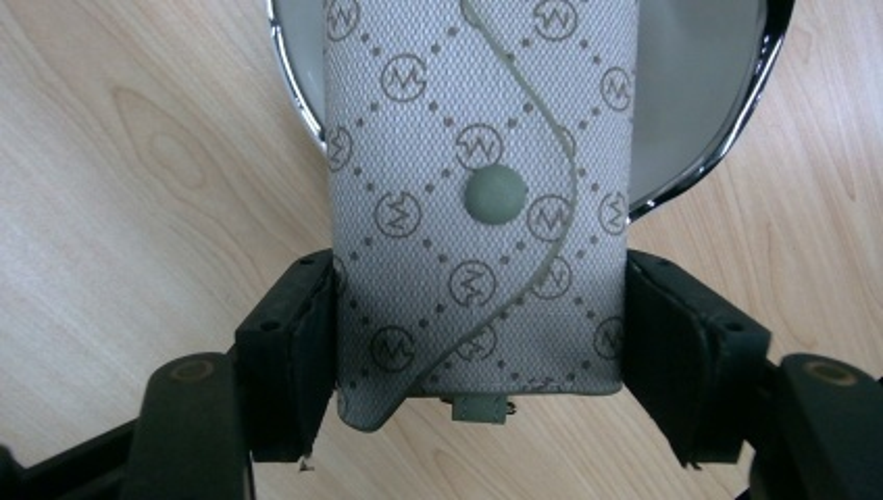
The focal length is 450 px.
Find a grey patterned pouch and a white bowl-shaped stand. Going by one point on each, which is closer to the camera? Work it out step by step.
Grey patterned pouch: at (480, 209), depth ~ 8.0 cm
White bowl-shaped stand: at (719, 115), depth ~ 11.5 cm
Comparison: 8.0 < 11.5
Answer: grey patterned pouch
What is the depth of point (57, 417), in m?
0.188
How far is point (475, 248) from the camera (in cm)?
8.2
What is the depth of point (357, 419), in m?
0.087
